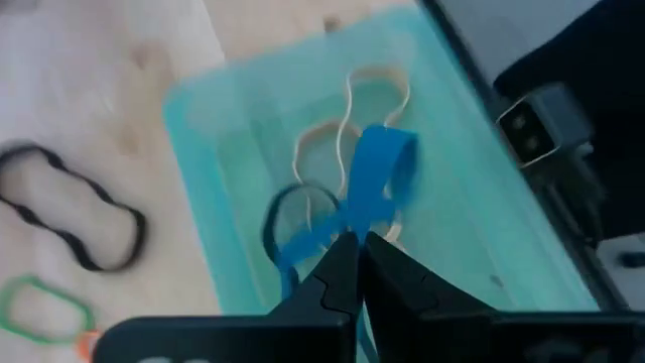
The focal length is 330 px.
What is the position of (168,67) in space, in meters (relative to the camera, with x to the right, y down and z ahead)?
(-0.134, -0.101, 0.279)

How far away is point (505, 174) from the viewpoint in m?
0.242

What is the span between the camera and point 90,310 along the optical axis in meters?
0.231

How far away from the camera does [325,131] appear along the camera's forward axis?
25.4 centimetres

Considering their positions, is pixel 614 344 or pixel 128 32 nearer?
pixel 614 344

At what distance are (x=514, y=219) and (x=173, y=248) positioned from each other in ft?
0.819

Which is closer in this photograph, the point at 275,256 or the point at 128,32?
the point at 275,256

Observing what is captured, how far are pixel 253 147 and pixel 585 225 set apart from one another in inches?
9.65

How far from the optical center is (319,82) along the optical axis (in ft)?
0.827

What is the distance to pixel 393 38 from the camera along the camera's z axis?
0.243 m

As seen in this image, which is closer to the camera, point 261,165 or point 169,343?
point 169,343

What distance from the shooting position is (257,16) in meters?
0.289

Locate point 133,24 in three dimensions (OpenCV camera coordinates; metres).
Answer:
(-0.172, -0.144, 0.291)

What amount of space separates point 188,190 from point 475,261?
0.218 meters

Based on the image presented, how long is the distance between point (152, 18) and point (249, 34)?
0.300 ft

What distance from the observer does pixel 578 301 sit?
0.727 ft

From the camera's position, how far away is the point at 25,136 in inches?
10.48

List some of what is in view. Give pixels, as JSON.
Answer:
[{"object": "blue rubber band", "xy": [376, 176]}]
